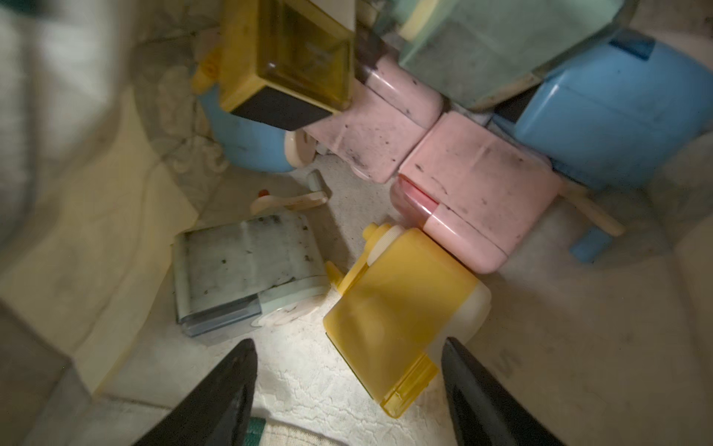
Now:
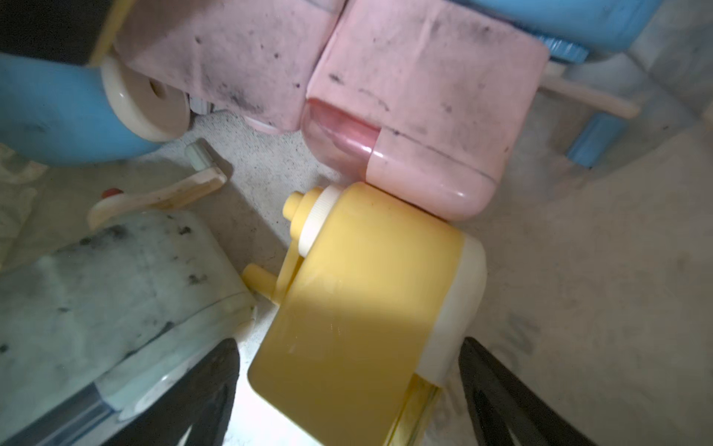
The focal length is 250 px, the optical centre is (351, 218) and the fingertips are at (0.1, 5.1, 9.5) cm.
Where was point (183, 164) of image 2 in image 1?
[301, 183]
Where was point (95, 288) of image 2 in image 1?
[262, 245]
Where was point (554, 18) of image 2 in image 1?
[573, 161]
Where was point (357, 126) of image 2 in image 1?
[425, 198]
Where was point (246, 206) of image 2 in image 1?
[333, 221]
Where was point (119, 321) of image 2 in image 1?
[271, 267]
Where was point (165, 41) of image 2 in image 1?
[328, 122]
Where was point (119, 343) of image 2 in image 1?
[270, 278]
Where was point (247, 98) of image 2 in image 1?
[360, 159]
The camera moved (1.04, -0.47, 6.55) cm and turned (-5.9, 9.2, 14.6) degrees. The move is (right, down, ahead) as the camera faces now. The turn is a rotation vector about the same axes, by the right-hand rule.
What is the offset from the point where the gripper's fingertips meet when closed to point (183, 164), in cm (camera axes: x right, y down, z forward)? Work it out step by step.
In image 1: (301, 183)
Lens distortion: small
With the camera's turn undone = (301, 183) rotated by (5.9, -9.2, -14.6) degrees = (245, 174)
Parallax in x = 245 - 183 = 62 px
Pixels from centre = 245 - 351 = -106 px
Depth = (focal length × move right - pixels from centre × move ahead) / parallax = (250 × 1.04 - (-106) × 6.55) / 62 = (260 - (-694.3)) / 62 = 954.3 / 62 = 15.4 cm
Right of the camera ≈ -10.4 cm
Down from the camera ≈ -3.1 cm
From the fingertips = (right, down, depth) - fingertips = (-10.4, -3.1, 15.4) - (0.1, 5.1, 9.5) = (-10.5, -8.2, 5.9) cm
Between the fingers? no
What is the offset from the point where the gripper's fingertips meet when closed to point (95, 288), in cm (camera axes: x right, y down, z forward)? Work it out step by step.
In image 1: (262, 245)
Lens distortion: small
With the camera's turn undone = (262, 245) rotated by (5.9, -9.2, -14.6) degrees = (223, 248)
Parallax in x = 223 - 95 = 128 px
Pixels from centre = 223 - 351 = -128 px
Depth = (focal length × move right - pixels from centre × move ahead) / parallax = (250 × 1.04 - (-128) × 6.55) / 128 = (260 - (-838.4)) / 128 = 1098.4 / 128 = 8.6 cm
Right of the camera = (x - centre x) × depth / focal length = (95 - 351) × 8.6 / 250 = -8.8 cm
Down from the camera = (y - centre y) × depth / focal length = (288 - 218) × 8.6 / 250 = 2.4 cm
From the fingertips = (right, down, depth) - fingertips = (-8.8, 2.4, 8.6) - (0.1, 5.1, 9.5) = (-8.9, -2.7, -0.9) cm
Between the fingers? no
